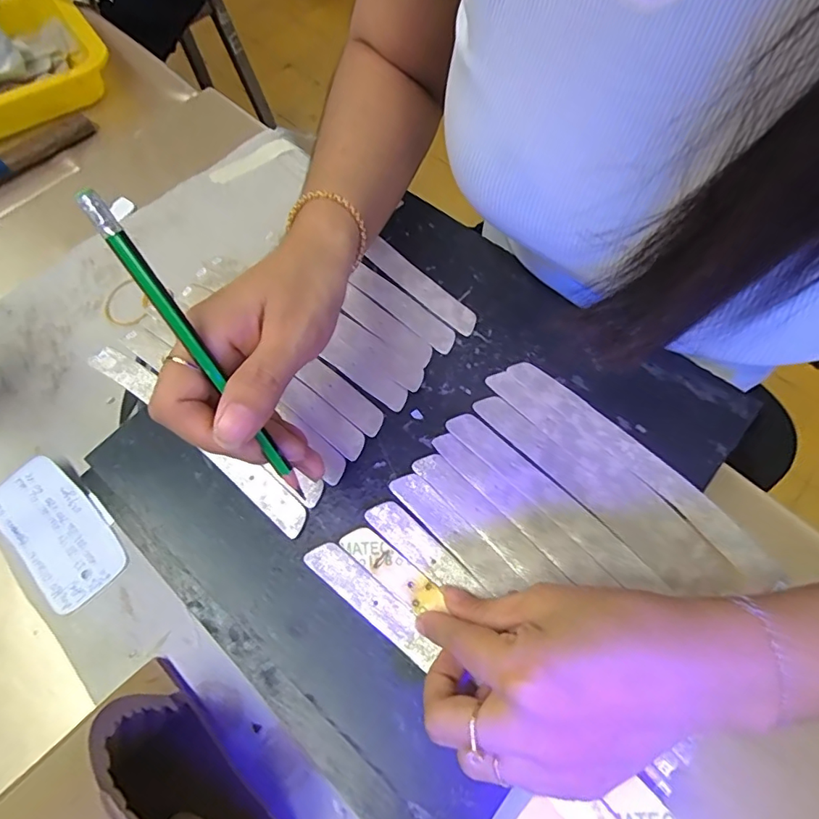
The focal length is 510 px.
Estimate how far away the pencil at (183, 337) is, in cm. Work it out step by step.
Edge pixels: (83, 190), (300, 495)
True span across the line of sight ≈ 15.2 cm
Span in pixels = √((300 - 83)² + (495 - 190)²) = 374 px
Depth = focal length × true span / span in pixels = 510 × 15.2 / 374 = 20.7 cm
